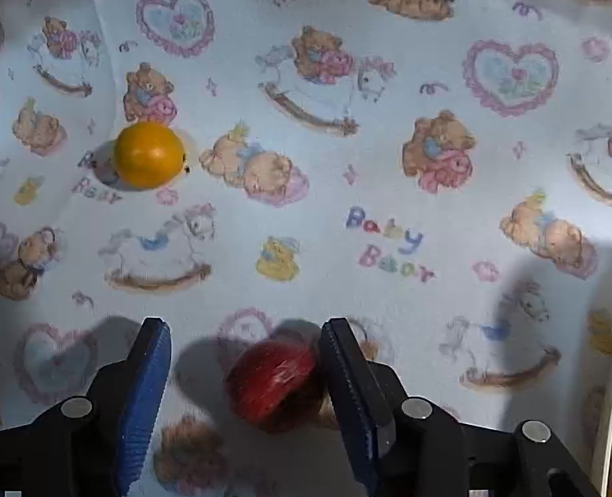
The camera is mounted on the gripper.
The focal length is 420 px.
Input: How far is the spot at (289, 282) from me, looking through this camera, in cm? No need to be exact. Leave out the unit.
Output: 15
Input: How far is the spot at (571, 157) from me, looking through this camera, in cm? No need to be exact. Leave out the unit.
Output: 14
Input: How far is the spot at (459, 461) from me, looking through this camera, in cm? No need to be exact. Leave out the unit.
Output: 7
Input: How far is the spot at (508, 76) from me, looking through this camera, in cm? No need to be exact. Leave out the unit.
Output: 13
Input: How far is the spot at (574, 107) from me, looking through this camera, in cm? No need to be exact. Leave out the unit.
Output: 13
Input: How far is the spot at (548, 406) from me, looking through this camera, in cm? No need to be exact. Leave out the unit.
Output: 12
